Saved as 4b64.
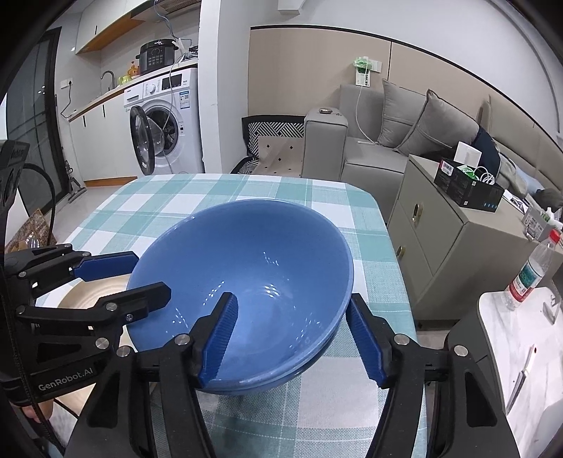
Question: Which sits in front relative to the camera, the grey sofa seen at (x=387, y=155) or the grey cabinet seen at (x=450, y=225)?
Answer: Closer: the grey cabinet

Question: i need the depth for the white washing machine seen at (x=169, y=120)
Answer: The depth is 1013 mm.

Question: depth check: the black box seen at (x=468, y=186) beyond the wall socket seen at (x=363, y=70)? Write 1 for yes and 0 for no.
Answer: 0

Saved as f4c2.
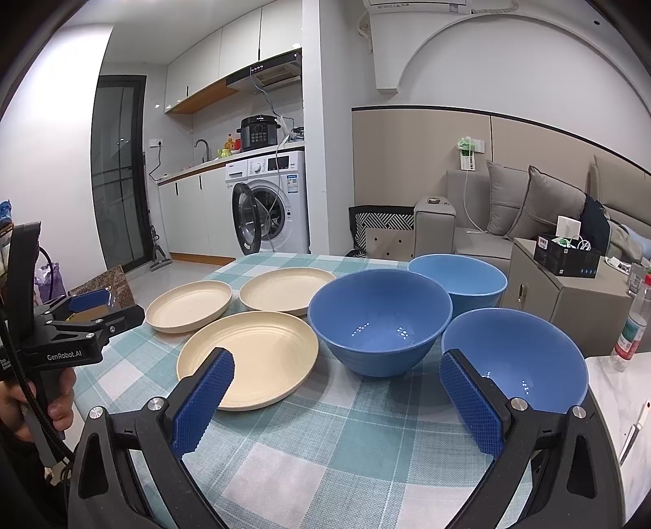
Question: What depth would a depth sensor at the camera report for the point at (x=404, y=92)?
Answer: About 1418 mm from the camera.

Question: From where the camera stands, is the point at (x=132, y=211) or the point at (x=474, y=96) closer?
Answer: The nearer one is the point at (x=474, y=96).

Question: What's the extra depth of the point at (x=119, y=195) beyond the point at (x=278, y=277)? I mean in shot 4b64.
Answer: The point at (x=119, y=195) is 252 mm farther back.

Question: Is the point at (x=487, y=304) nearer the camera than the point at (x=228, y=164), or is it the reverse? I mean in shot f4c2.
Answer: Should be the point at (x=487, y=304).

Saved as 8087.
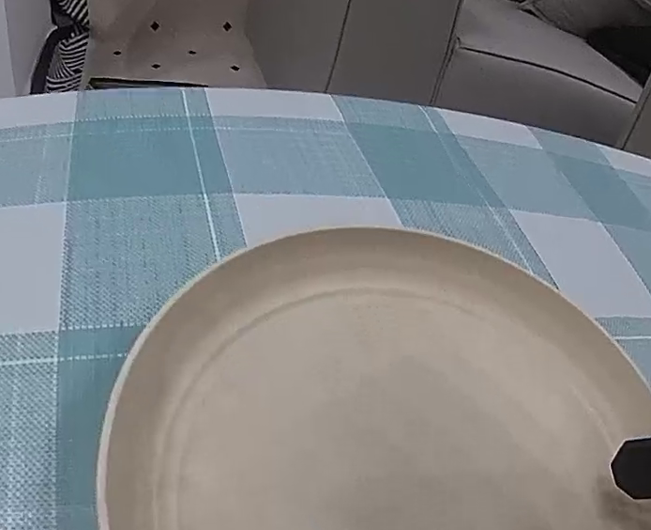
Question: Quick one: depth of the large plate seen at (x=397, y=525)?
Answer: Roughly 159 mm.

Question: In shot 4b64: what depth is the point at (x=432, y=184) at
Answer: Roughly 499 mm.

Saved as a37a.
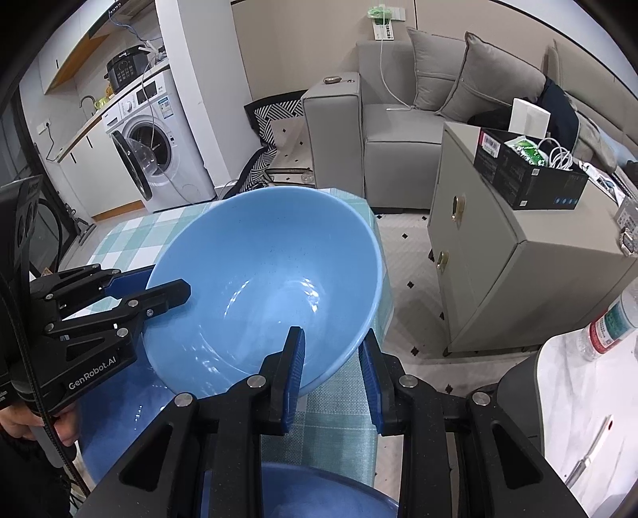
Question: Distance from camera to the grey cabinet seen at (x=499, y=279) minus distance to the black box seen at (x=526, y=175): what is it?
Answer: by 90 mm

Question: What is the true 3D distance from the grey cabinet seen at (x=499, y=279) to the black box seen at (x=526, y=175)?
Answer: Looks like 158 mm.

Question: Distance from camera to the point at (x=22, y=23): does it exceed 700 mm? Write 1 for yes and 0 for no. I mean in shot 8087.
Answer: 1

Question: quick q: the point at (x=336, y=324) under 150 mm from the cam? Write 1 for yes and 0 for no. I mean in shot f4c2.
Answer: 0

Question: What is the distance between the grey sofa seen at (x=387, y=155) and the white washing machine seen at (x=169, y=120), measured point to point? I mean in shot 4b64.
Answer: Roughly 1320 mm in a straight line.

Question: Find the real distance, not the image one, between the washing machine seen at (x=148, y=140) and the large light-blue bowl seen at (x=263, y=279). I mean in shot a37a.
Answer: The distance is about 1364 mm.

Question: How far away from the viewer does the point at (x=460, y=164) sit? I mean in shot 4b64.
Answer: Roughly 414 mm from the viewpoint.

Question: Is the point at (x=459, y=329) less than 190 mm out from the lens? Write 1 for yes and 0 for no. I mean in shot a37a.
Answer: 0

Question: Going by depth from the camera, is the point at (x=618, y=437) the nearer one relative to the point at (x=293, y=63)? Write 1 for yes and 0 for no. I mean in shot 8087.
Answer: 1

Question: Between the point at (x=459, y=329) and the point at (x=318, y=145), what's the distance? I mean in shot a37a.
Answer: My estimate is 718 mm.

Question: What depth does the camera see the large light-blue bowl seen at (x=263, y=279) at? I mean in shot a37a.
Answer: About 215 mm from the camera.

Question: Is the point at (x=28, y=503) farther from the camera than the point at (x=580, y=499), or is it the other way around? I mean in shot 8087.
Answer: It's the point at (x=580, y=499).

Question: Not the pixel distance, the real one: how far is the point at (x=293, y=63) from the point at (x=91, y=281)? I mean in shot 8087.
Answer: About 953 mm.

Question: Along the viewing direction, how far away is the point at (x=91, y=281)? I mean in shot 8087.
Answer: 204 mm.

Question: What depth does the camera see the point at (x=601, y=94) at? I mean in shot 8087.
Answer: Approximately 939 mm.

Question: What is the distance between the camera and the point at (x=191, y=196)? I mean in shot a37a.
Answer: I'd estimate 1224 mm.

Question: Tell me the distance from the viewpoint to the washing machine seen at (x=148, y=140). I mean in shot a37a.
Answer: About 886 mm from the camera.

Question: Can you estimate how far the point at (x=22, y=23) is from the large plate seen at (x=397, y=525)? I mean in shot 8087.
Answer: Around 1207 mm.

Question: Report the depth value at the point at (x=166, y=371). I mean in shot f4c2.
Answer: I'd estimate 288 mm.

